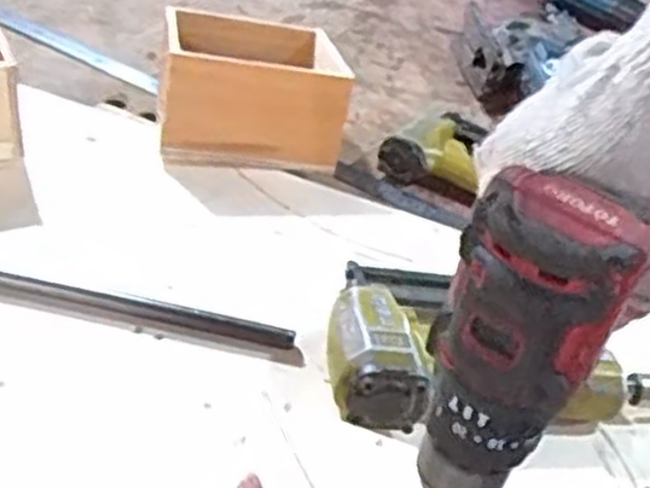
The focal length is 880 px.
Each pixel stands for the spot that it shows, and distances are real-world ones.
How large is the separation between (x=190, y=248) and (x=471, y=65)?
0.47m

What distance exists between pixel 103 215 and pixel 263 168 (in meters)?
0.16

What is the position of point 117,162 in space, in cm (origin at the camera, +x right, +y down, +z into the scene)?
(-18.6, -7.3, 78.6)

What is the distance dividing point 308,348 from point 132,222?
197 mm

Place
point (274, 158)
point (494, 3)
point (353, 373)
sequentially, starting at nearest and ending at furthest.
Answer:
point (353, 373) → point (274, 158) → point (494, 3)

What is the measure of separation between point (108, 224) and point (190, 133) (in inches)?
4.85

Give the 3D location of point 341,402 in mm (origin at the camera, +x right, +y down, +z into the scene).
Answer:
(11, 103, 565)

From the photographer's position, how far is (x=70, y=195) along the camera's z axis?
740 mm

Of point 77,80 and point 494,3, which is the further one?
point 494,3

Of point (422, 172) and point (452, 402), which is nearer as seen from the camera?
point (452, 402)

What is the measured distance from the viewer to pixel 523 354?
0.29m

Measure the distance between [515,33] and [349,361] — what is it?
0.59m

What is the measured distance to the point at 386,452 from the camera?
0.45 metres

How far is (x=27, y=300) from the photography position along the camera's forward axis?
63.4 cm

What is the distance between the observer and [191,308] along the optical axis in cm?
63.7

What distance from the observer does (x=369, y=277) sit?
0.66m

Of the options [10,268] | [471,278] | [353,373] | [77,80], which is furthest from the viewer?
[77,80]

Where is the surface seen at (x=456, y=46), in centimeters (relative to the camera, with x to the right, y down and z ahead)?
(15.7, -23.7, 108.1)

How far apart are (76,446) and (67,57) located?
589 millimetres

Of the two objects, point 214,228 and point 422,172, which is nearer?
point 214,228

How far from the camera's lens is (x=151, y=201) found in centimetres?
75.4

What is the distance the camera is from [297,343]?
0.63 meters

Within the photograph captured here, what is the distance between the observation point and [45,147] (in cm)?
78.7
